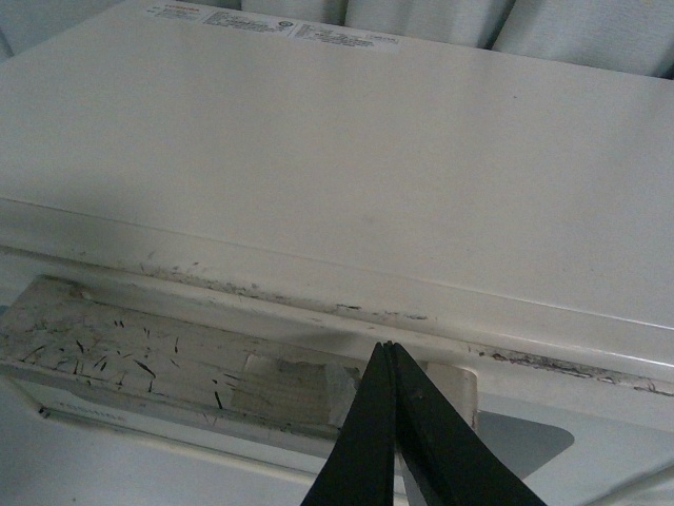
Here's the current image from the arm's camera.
[request] Please tell me the depth of the scuffed handle seen at (157, 358) as seen from the camera. Give it in cm.
[reply] 10.8
[request] how far behind the point at (309, 415), depth-wise, is the point at (174, 222) (cm)?
[reply] 2.1
[request] If I drew a straight line from the point at (461, 349) to the scuffed handle seen at (157, 358), how long would it be (cm)?
[reply] 7.8
[request] By how much does the camera's distance to the point at (519, 27) exceed its distance to the point at (461, 349) (cm)?
[reply] 11.6
[request] Give me the range from the camera to the point at (457, 371). Give it in cm.
[reply] 10.9
